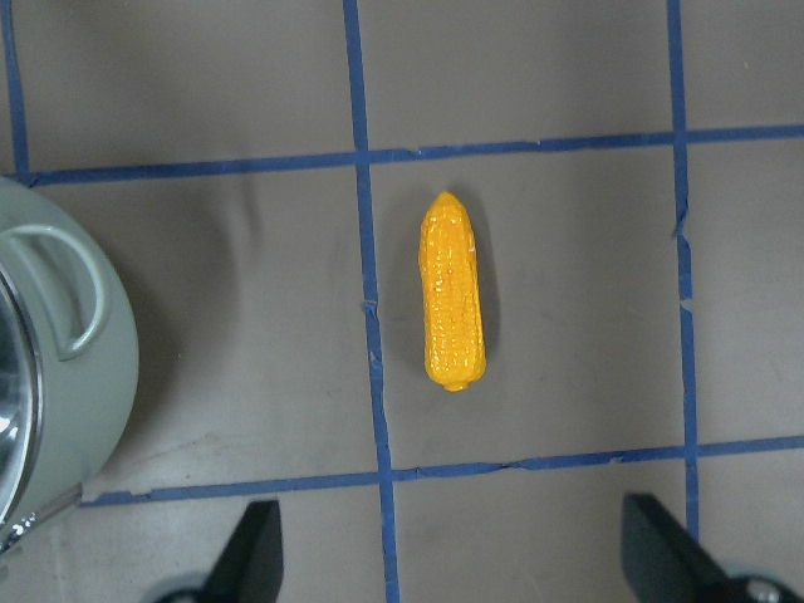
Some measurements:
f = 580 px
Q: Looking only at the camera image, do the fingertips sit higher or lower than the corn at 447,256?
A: Lower
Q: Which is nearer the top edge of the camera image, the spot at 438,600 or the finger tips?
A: The finger tips
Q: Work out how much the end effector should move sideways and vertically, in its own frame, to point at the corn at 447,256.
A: Right by 16 millimetres and up by 67 millimetres
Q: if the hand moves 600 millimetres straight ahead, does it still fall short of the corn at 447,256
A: No
